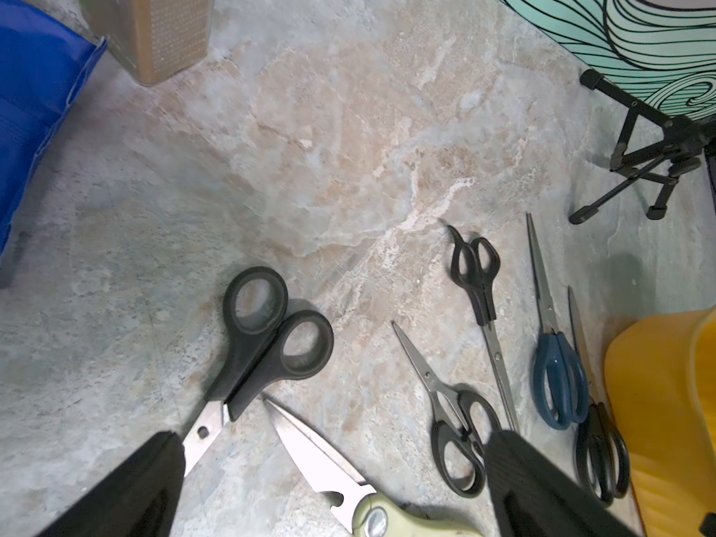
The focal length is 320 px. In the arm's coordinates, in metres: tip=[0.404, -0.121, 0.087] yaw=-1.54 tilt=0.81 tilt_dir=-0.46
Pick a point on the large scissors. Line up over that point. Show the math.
Large scissors: pixel (259, 364)
Going straight down, the gripper lands at: (267, 404)
Gap right in the image ≈ -0.006 m
Gap up in the image ≈ 0.019 m
Image right, in the arm's axes = (cos(yaw), sin(yaw)) = (cos(-1.54), sin(-1.54)) = (0.031, -1.000)
Image up, in the arm's axes = (-sin(yaw), cos(yaw)) = (1.000, 0.031)
Move = gap right · image right + gap up · image up = -0.006 · (0.031, -1.000) + 0.019 · (1.000, 0.031) = (0.019, 0.007) m
Goal = tip + move = (0.404, -0.121) + (0.019, 0.007) = (0.423, -0.114) m
Length of the move = √(0.019² + 0.007²) = 0.02025 m
Lined up before the move (within 0.02 m)? 0.02025 ≥ 0.02, so no
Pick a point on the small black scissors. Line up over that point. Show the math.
Small black scissors: pixel (462, 435)
Going straight down, the gripper lands at: (267, 404)
Gap right in the image ≈ 0.135 m
Gap up in the image ≈ -0.029 m
Image right, in the arm's axes = (cos(yaw), sin(yaw)) = (cos(-1.54), sin(-1.54)) = (0.031, -1.000)
Image up, in the arm's axes = (-sin(yaw), cos(yaw)) = (1.000, 0.031)
Move = gap right · image right + gap up · image up = 0.135 · (0.031, -1.000) + (-0.029) · (1.000, 0.031) = (-0.025, -0.136) m
Goal = tip + move = (0.404, -0.121) + (-0.025, -0.136) = (0.379, -0.257) m
Length of the move = √((-0.025)² + (-0.136)²) = 0.138 m
Lined up before the move (within 0.02 m)? 0.138 ≥ 0.02, so no
